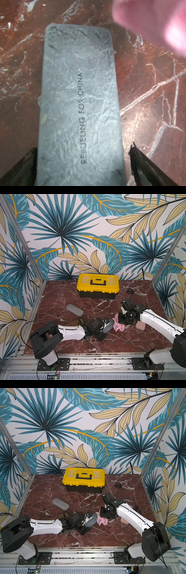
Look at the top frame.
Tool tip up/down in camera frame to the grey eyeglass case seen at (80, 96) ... up
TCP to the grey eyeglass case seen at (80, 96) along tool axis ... 0.6 in
